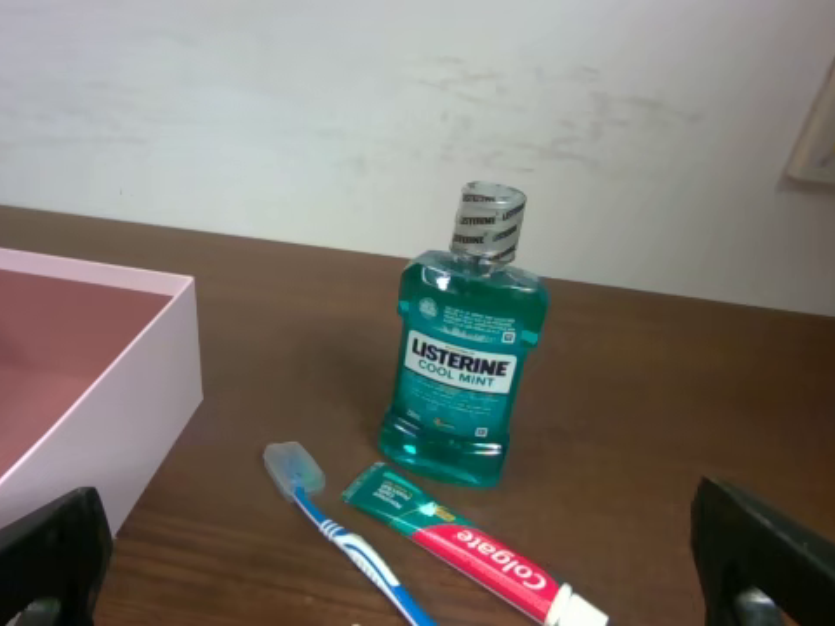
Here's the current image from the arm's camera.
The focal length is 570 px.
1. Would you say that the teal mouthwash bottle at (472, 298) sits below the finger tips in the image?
no
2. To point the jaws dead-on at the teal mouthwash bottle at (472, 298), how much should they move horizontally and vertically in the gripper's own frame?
1.7in right, then 1.5in down
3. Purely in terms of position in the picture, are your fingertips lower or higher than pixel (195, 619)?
higher
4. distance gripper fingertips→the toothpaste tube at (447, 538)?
8.1in
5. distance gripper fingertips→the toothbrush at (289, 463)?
9.7in
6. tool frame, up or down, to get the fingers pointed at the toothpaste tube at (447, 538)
down
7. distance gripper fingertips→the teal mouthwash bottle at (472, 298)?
7.6in
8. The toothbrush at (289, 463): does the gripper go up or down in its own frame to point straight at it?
down
